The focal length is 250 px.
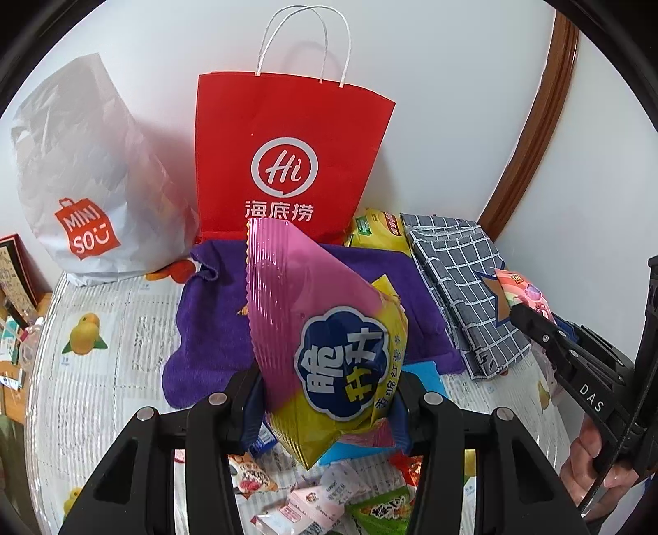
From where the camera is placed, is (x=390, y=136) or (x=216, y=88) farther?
(x=390, y=136)

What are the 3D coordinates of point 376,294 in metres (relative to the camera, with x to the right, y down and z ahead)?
(0.019, 0.003, 0.089)

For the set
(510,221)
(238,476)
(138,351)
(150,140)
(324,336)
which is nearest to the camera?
(324,336)

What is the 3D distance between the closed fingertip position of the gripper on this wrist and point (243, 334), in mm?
192

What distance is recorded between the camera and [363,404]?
8.0 cm

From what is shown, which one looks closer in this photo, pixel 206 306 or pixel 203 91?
pixel 203 91

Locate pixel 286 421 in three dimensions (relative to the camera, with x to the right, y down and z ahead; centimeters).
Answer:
(-1.5, 5.2, 8.7)

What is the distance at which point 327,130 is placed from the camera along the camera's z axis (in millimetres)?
256

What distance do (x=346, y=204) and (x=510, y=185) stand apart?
0.500 m

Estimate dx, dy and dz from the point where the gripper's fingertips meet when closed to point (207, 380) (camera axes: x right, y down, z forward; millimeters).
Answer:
(-114, 57, 86)

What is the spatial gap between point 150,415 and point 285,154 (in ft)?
0.958

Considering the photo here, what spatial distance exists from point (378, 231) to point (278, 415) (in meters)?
0.396

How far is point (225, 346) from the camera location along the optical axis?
26.8 centimetres

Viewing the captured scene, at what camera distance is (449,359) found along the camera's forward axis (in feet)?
0.998

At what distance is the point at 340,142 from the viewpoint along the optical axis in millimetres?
271

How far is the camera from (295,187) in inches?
12.28

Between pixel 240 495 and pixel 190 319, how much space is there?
0.621ft

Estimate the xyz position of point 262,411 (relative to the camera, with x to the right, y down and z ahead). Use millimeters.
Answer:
(-24, 50, 89)

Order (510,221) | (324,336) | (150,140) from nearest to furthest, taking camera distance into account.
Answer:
(324,336) < (150,140) < (510,221)

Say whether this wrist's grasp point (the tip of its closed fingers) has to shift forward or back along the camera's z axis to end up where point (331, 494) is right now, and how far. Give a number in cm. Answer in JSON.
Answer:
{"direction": "forward", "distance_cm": 4.5}

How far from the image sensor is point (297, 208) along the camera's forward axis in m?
0.337

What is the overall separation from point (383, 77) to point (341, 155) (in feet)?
0.651

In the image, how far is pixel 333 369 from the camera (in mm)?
79

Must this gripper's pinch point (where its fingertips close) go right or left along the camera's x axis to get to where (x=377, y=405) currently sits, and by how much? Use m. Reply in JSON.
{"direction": "right", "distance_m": 0.019}

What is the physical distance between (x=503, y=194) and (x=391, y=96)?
0.414 m

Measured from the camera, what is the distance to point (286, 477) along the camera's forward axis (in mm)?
198
